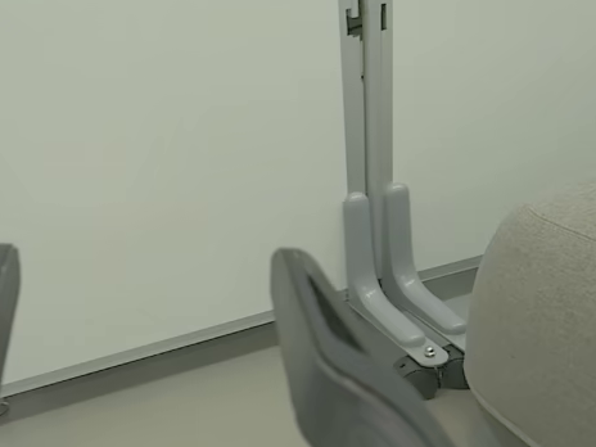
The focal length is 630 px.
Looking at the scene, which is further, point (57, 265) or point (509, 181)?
point (509, 181)

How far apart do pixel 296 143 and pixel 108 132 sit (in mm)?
268

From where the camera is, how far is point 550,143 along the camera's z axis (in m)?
1.109

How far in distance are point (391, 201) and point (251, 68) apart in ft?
0.977

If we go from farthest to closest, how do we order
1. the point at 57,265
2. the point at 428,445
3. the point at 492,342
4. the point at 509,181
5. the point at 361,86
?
the point at 509,181
the point at 361,86
the point at 57,265
the point at 492,342
the point at 428,445

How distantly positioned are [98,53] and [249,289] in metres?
0.411

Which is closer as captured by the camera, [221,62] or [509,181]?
[221,62]

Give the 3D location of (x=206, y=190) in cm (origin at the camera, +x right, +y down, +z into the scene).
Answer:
(-12.4, -4.6, 87.5)

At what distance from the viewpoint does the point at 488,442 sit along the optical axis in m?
0.828

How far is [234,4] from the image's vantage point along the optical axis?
0.810 meters

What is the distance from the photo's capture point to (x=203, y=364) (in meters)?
0.991

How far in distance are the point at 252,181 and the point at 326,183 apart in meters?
0.116

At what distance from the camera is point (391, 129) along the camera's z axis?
972 mm

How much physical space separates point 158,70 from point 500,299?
46.5 cm

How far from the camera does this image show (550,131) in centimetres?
110.1

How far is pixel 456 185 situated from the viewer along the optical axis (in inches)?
41.69

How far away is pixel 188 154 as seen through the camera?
0.845m

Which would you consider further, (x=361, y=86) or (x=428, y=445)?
(x=361, y=86)

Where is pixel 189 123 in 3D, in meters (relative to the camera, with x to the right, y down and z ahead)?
(-0.140, -0.132, 0.832)

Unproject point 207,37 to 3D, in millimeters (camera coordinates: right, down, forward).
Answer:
(-112, -237, 806)

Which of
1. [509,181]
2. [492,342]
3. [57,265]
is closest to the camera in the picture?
[492,342]

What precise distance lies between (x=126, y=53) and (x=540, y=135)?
662mm

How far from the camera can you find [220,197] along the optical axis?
2.916ft
